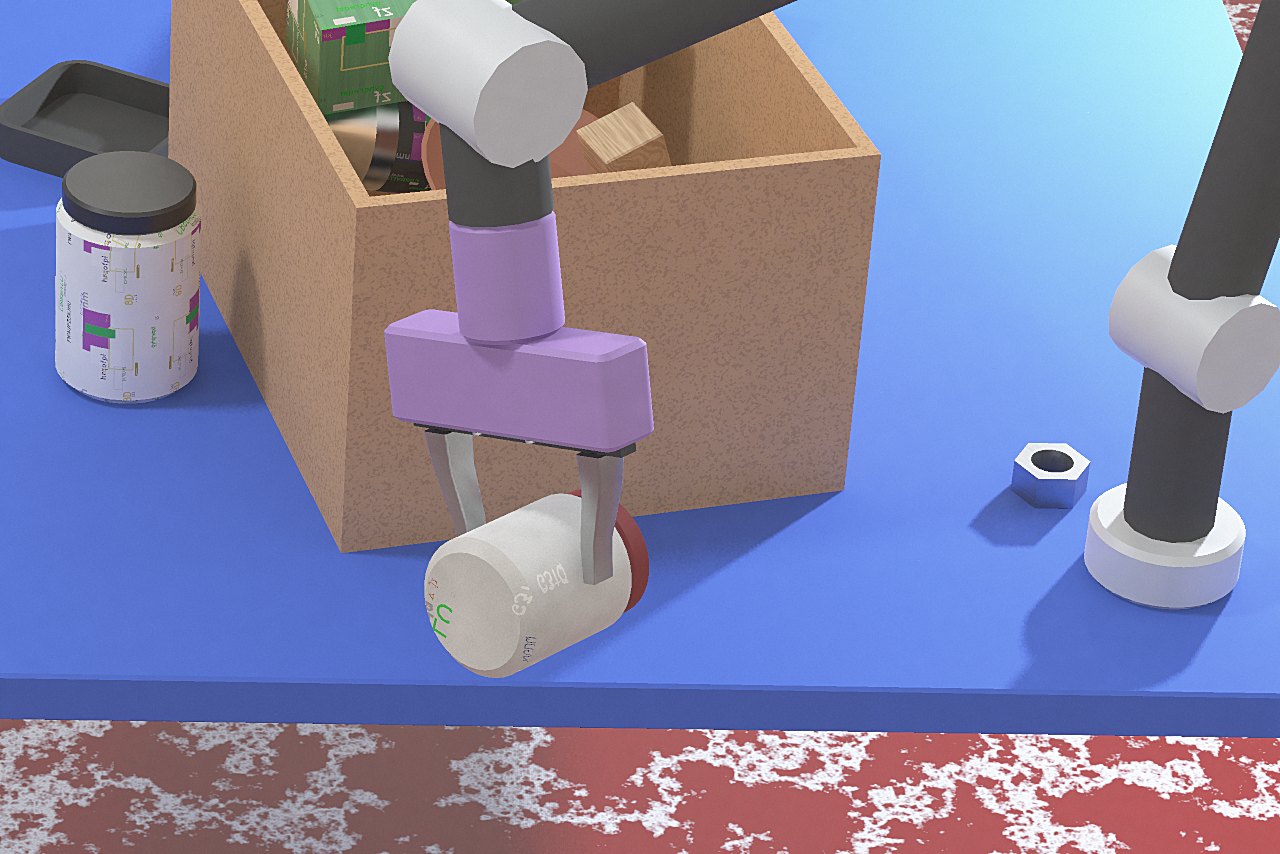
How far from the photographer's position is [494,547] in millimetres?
2321

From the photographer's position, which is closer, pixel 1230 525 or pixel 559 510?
pixel 559 510

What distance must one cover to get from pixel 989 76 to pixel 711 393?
0.595m

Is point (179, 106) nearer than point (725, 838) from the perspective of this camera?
Yes

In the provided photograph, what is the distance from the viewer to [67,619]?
256.7 centimetres

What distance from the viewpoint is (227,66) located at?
2.765 meters

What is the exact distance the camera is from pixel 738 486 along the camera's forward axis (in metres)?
2.707

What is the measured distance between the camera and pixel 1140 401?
2628 millimetres

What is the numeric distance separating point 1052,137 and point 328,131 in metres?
0.685

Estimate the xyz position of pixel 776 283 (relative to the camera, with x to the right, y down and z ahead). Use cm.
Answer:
(7.6, -8.0, 264.1)

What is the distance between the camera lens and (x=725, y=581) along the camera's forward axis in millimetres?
2644

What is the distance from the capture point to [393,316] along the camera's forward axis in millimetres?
2569

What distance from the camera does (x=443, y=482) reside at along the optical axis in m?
2.381

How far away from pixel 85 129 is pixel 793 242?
59.9 centimetres

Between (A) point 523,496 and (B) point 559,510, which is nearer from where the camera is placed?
(B) point 559,510

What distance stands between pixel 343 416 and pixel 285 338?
0.121 meters

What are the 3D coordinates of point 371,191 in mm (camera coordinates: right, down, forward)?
(-169, -148, 2986)
